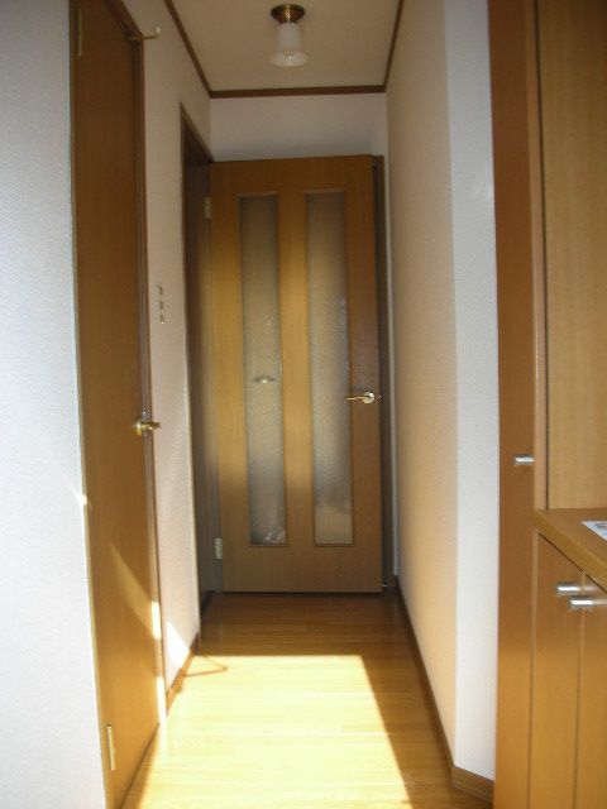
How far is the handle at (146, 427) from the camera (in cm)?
225.4
